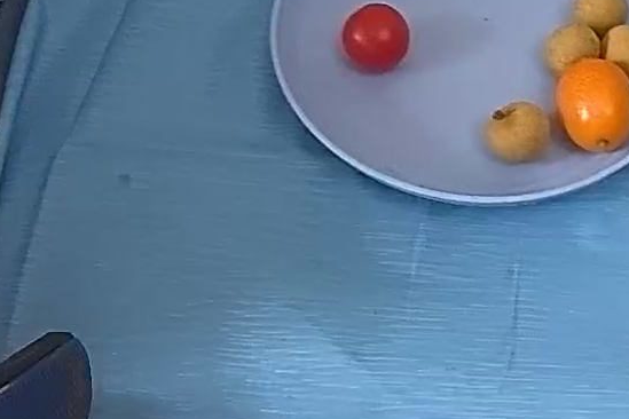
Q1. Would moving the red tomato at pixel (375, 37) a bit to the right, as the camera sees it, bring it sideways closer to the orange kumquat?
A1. Yes

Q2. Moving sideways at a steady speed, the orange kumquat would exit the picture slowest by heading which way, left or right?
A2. Left

